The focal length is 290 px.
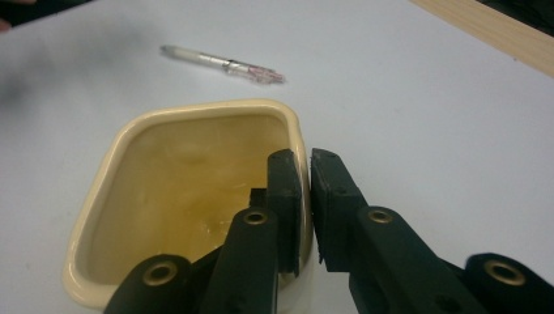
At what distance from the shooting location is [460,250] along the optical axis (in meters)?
0.19

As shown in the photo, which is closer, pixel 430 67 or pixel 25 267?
pixel 25 267

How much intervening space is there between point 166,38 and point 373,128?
267 millimetres

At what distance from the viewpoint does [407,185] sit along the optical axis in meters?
0.22

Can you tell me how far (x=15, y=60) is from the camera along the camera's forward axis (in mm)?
334

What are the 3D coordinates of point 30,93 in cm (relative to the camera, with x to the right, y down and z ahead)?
(-26.4, -6.8, 30.3)

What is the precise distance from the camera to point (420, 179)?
8.81 inches

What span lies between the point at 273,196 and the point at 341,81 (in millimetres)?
236

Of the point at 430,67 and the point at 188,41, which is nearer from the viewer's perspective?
the point at 430,67

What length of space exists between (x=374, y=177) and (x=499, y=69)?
0.611 ft

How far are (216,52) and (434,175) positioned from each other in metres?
0.26

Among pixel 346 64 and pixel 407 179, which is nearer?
pixel 407 179

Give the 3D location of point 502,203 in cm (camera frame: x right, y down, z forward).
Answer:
(16.8, 3.5, 21.0)

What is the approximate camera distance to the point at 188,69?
310 millimetres

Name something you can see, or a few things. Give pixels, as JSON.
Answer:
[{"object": "thin wall", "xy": [305, 170]}]

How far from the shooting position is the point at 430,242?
0.20 meters

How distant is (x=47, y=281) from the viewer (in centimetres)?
19.7

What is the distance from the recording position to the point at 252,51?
12.63 inches
